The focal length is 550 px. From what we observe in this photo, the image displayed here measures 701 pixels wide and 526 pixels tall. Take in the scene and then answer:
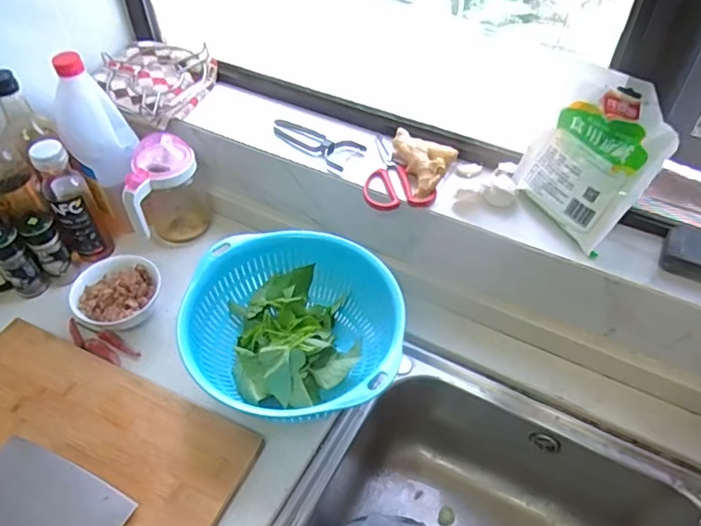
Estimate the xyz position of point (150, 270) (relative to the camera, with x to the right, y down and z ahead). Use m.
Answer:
(-0.270, 0.009, 0.745)

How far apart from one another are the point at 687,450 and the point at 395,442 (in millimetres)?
352

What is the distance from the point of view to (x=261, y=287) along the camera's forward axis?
71.6cm

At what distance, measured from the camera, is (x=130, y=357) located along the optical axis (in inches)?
27.48

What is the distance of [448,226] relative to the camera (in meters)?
0.697

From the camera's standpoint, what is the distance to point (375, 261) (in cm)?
65.4

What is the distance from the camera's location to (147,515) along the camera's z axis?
550mm

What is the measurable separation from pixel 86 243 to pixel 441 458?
0.602m

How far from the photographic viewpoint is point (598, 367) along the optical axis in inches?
26.50

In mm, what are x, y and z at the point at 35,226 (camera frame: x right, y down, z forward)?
(-408, -48, 713)

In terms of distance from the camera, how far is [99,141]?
75.5 centimetres

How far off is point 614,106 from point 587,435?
1.254 feet

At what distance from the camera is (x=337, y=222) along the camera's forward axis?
2.466 ft

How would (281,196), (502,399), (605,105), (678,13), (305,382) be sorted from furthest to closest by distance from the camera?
(281,196), (502,399), (305,382), (605,105), (678,13)

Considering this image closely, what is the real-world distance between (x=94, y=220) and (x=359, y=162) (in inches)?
15.79

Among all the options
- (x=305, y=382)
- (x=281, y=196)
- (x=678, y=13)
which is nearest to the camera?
(x=678, y=13)

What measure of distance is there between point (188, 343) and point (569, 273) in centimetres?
44.0

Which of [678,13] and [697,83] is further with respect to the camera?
[697,83]

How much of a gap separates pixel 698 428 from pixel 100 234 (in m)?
0.812

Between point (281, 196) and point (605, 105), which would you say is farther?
point (281, 196)

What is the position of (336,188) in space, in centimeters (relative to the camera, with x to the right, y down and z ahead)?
(-1.9, -9.9, 72.4)

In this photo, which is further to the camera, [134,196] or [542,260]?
[134,196]

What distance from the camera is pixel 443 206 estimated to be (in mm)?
685
